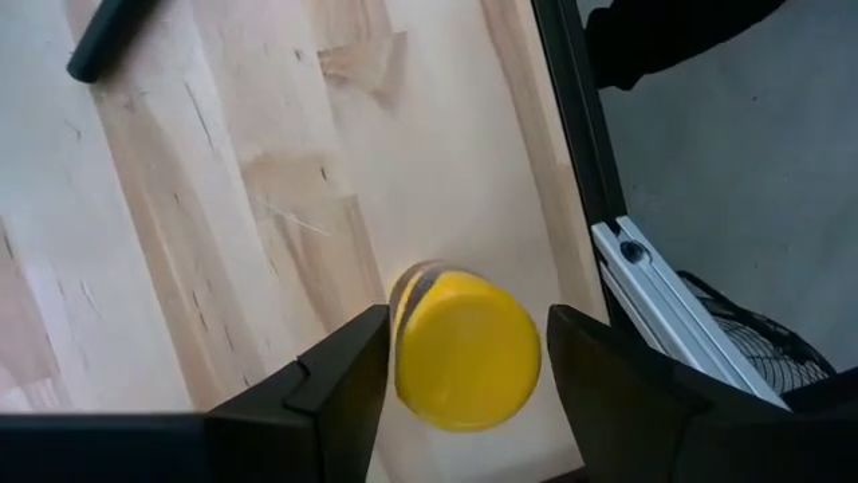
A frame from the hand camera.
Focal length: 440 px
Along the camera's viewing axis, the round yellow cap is 92 mm out.
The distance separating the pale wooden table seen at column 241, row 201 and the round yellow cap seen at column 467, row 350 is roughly 130 mm.
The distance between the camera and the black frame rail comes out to 197 mm.
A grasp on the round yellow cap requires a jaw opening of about 32 mm.
